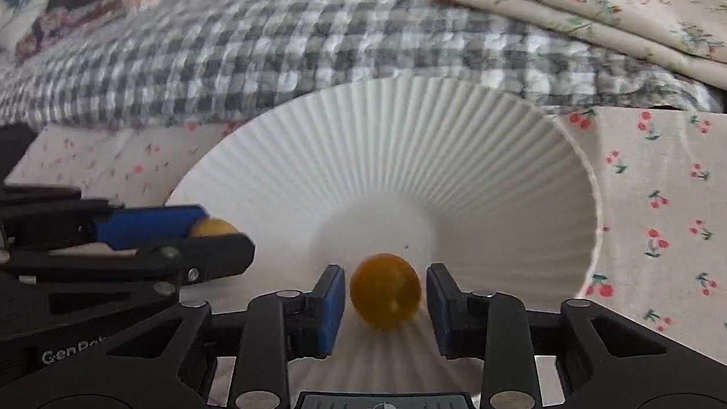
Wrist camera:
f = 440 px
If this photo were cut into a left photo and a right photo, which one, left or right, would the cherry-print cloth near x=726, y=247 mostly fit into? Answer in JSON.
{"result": "right"}
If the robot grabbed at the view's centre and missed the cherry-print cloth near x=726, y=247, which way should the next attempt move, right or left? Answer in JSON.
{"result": "right"}
